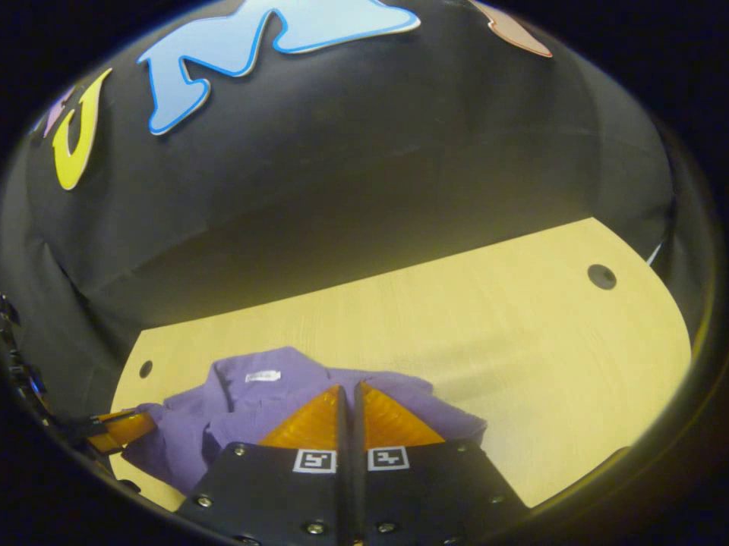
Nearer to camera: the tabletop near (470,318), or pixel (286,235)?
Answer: tabletop near (470,318)
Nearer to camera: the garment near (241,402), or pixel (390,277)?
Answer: garment near (241,402)
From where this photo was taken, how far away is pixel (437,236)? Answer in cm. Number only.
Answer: 33.2
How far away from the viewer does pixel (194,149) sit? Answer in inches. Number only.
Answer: 7.8
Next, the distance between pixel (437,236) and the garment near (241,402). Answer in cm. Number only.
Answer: 36.2
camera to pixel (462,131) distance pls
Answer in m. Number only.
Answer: 0.224
